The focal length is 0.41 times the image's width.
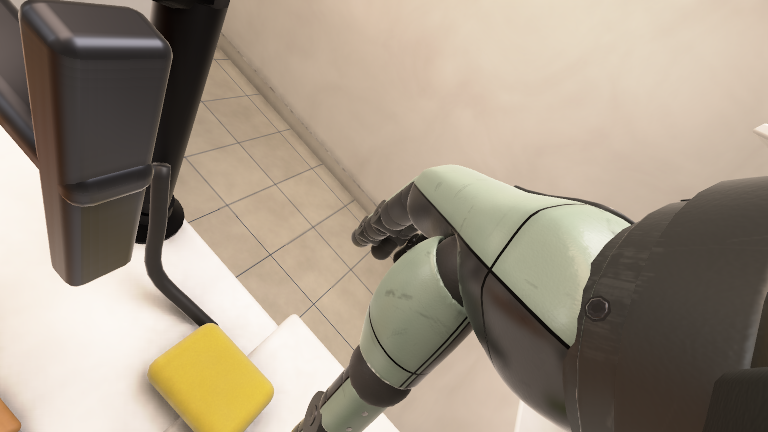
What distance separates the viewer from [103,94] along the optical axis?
0.14m

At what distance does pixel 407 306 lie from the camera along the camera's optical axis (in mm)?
90

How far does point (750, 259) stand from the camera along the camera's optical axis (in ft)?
0.12

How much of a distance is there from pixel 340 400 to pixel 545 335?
0.08m

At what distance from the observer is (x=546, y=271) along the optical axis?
6.1 centimetres

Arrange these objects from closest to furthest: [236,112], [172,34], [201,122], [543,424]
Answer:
[172,34] → [543,424] → [201,122] → [236,112]

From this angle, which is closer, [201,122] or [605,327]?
[605,327]

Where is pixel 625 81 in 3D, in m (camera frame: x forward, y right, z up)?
(1.207, 0.894, 0.498)

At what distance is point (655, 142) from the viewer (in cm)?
123.6

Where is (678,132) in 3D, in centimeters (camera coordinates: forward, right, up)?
(119.3, 107.7, 30.5)

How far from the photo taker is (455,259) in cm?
8.7

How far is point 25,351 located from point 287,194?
1.47m

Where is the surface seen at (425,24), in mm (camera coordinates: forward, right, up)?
(1457, 185, 855)

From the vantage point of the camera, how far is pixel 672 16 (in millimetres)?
1084

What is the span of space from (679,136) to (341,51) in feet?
4.96

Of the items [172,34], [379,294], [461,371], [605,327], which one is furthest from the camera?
[461,371]

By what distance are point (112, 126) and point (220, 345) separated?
29.3 cm

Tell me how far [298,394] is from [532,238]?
443mm

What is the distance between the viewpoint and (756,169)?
113.4cm

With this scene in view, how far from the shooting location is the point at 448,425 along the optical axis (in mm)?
847

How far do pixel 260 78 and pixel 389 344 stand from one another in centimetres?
225.2

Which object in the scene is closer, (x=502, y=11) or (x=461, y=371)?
(x=461, y=371)

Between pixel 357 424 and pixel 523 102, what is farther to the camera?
pixel 523 102
